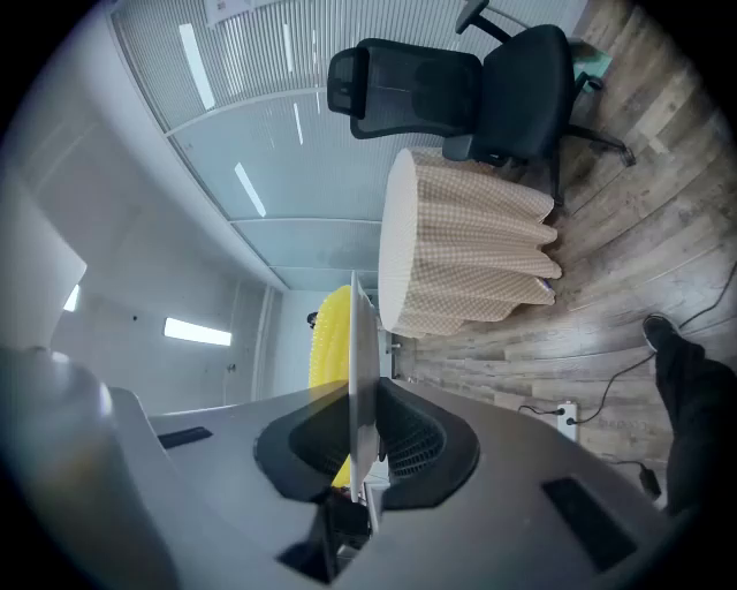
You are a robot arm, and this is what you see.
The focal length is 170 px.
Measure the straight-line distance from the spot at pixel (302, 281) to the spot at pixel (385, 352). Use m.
around 2.01 m
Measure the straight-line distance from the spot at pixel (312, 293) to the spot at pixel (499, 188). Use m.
around 3.61 m
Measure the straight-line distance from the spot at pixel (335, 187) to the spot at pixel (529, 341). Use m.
around 1.66 m
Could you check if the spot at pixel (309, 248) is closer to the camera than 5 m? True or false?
true
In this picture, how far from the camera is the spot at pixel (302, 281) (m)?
around 3.14 m
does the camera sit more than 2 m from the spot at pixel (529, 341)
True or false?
false
